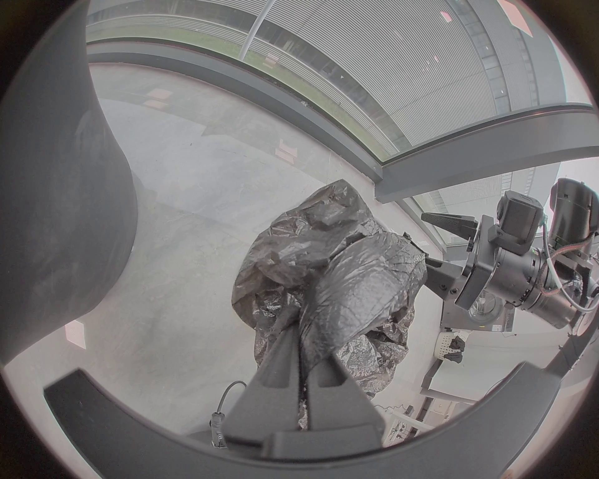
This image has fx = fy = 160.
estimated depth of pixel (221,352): 273 mm
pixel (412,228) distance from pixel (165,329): 1153 mm
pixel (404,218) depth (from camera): 796 mm
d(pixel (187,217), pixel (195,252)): 70 mm
